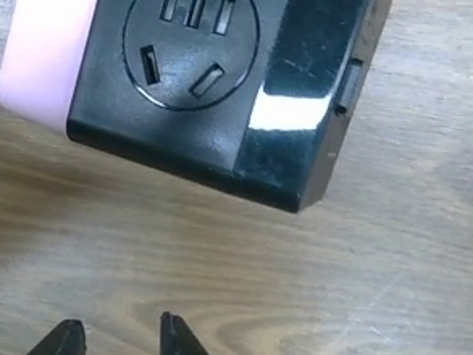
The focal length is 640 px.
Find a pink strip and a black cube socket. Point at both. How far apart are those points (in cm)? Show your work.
Pink strip: at (54, 2), depth ≈ 15.7 cm
Black cube socket: at (230, 45), depth ≈ 13.6 cm
Offset across the image ≈ 4.4 cm
Depth offset = 15.7 − 13.6 = 2.1 cm
Distance = √(offset across the image² + depth offset²) = √(4.4² + 2.1²) = 4.9 cm
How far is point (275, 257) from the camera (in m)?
0.21
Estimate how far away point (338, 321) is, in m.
0.21
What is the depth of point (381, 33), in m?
0.19
